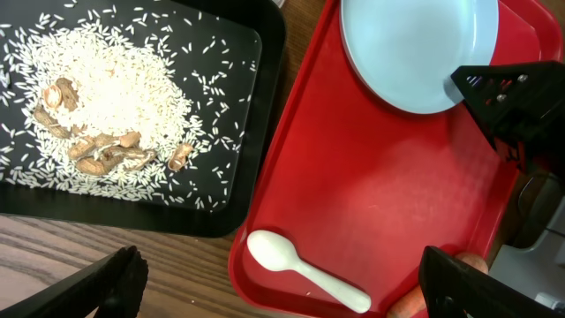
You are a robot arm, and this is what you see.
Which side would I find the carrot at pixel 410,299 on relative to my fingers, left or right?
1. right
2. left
1.
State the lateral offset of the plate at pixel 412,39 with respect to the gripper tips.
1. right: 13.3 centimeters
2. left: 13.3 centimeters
1.
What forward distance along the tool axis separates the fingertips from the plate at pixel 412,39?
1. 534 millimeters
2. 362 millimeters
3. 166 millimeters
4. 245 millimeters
4.
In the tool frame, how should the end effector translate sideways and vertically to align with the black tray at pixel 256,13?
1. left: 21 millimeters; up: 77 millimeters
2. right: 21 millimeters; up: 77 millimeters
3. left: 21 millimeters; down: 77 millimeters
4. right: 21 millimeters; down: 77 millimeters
1.
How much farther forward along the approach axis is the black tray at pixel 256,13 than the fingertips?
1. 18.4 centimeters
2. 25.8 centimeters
1.
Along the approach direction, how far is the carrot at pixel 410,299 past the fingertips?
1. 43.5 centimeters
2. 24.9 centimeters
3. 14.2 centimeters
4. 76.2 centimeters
3.
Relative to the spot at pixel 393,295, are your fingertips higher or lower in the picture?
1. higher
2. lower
1.
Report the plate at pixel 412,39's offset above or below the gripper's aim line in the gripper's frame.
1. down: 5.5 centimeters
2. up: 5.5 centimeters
2.
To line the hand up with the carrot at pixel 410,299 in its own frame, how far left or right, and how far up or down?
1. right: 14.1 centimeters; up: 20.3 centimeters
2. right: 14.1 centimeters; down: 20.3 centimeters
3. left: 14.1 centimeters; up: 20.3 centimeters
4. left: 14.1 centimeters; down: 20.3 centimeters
2.
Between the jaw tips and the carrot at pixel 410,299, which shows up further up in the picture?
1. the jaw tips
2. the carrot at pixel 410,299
1.
